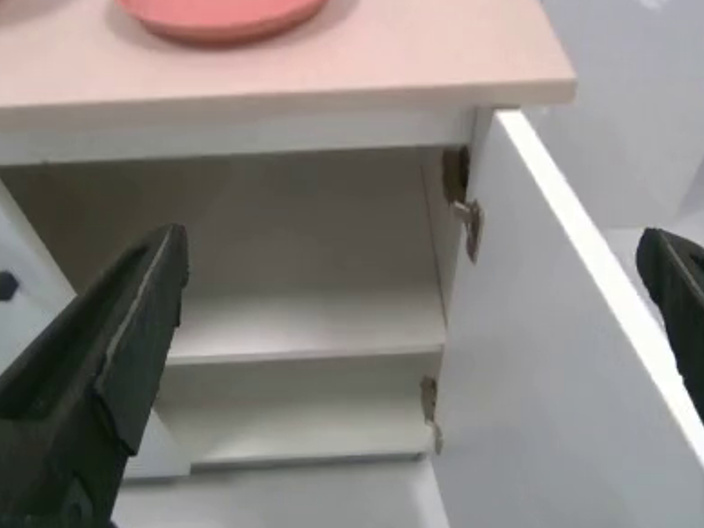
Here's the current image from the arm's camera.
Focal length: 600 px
[request] I need the depth offset of the surface at (492,336) relative to the surface at (521,229), please. Tell me briefly.
[reply] Something like 104 millimeters.
[request] I need the depth offset of the surface at (635,120) relative to the surface at (200,195), please. Tell me briefly.
[reply] Something like 311 millimeters.
[request] I need the depth offset of the surface at (204,95) relative to the surface at (672,465), please. Tell me briefly.
[reply] Something like 113 millimeters.
[request] Along the viewing direction, how far away is the surface at (652,343)? Tell me briefly.
[reply] I'd say 282 millimeters.
